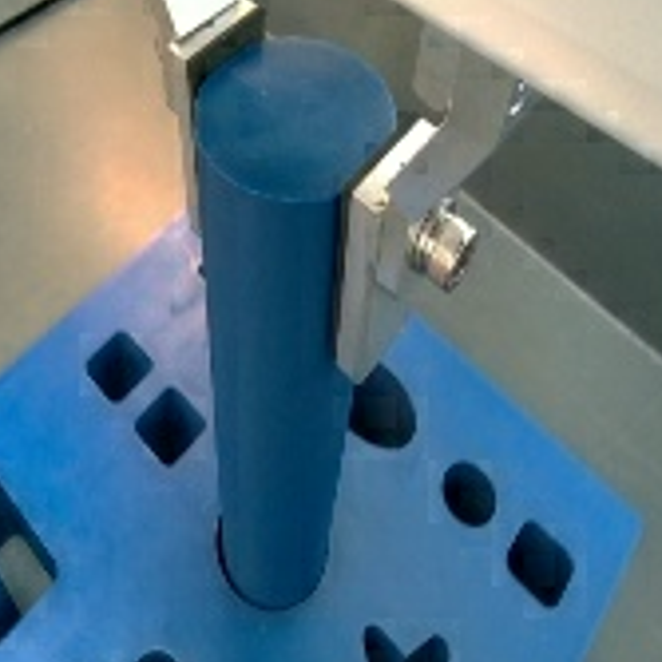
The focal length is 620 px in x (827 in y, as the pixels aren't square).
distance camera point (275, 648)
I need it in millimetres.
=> 209 millimetres.
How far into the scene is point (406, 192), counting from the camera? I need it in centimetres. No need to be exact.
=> 11 centimetres.
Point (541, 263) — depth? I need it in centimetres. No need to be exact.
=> 39 centimetres.
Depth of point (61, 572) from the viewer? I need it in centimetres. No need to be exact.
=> 21 centimetres.
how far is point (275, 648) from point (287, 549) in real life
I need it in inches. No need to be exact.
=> 2 inches.
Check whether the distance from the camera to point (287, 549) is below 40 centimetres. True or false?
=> True.
